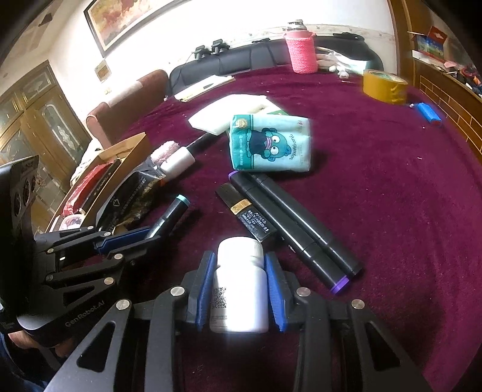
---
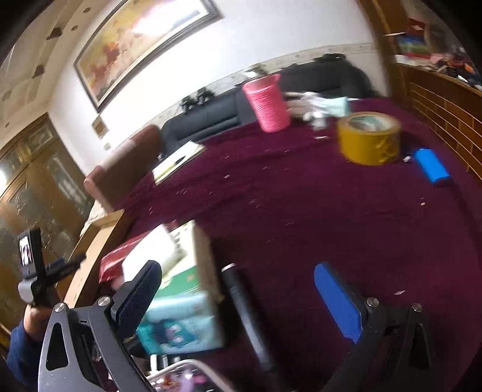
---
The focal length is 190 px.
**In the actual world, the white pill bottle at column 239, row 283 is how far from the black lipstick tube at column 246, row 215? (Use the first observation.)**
Around 6.2cm, point to point.

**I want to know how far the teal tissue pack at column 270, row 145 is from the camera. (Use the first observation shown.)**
Somewhere near 16.4cm.

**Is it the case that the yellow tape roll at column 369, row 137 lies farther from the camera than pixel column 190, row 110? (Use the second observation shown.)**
no

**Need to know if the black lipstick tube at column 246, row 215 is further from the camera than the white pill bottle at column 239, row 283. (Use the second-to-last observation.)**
yes

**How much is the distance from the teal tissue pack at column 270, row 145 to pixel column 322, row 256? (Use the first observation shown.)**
That's roughly 10.9cm.

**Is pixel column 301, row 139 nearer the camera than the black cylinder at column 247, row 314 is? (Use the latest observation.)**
no

